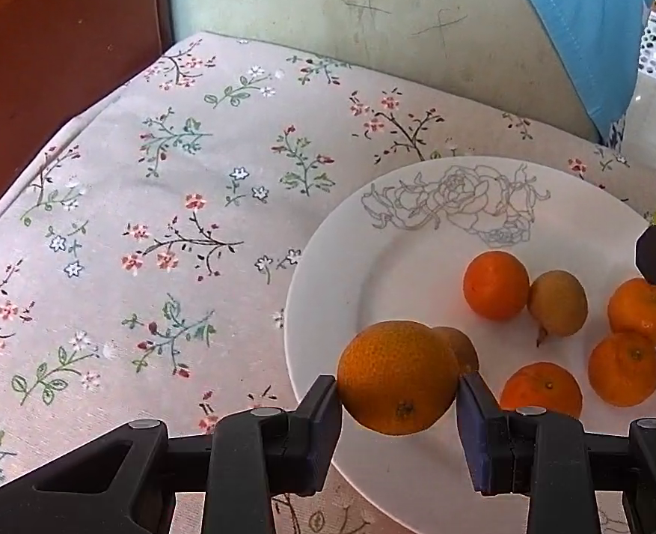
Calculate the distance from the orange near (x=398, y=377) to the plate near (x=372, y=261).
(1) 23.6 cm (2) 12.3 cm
2
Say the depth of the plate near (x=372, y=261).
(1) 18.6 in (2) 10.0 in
2
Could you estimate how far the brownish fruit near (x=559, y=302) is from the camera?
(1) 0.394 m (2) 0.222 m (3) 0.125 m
2
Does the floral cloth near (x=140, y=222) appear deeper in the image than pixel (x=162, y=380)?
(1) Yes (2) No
1
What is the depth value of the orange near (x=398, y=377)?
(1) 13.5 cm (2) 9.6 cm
1
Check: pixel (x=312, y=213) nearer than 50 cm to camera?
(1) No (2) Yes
2
